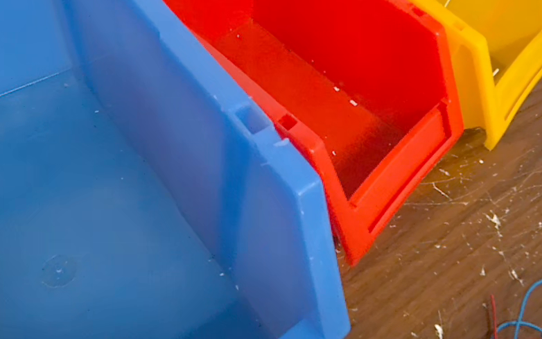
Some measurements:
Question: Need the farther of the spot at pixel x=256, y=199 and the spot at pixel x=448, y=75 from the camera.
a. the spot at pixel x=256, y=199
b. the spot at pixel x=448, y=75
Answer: b.

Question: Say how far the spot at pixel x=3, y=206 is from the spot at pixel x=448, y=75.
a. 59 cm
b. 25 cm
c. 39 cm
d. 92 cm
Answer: b.

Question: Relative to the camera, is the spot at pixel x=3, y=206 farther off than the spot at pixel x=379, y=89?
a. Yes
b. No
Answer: b.

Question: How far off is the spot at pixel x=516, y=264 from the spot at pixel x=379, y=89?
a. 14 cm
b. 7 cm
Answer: a.

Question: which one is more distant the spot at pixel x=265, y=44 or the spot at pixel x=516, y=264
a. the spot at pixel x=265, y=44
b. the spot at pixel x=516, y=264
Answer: a.

